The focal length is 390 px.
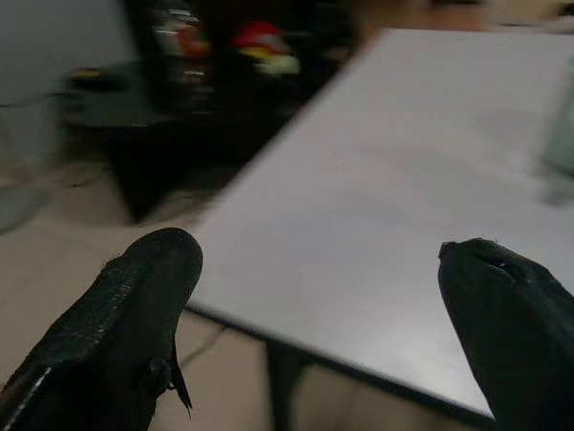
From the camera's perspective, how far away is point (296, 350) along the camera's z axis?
245mm

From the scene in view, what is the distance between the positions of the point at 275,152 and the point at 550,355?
37.9 centimetres

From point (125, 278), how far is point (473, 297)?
7.1cm

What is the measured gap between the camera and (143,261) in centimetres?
7.6

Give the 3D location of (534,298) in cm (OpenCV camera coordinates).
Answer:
(4.3, 1.4, 6.6)

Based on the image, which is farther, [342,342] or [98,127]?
[98,127]

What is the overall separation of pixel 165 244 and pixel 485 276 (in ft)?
0.224

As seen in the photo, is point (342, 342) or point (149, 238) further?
point (342, 342)

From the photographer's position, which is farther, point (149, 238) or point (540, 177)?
point (540, 177)

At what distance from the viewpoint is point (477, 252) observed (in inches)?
3.34

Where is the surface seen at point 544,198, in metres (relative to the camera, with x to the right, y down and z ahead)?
(0.231, -0.015, 0.343)

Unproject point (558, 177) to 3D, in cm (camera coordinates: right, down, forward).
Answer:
(25.6, -3.6, 36.0)

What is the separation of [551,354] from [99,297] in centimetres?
7.5

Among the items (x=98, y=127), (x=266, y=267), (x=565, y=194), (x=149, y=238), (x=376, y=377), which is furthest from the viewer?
(x=98, y=127)

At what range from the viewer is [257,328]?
258 mm

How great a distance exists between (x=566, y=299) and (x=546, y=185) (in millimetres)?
349

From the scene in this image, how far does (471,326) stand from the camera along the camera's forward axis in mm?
85

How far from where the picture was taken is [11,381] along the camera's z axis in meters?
0.054

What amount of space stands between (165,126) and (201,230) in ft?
2.342

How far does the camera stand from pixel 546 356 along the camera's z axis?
0.062m

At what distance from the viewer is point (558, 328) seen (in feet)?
0.200

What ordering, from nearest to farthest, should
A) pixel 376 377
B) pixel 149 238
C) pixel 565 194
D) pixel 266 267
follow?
pixel 149 238
pixel 376 377
pixel 266 267
pixel 565 194

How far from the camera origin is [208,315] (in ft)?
0.878
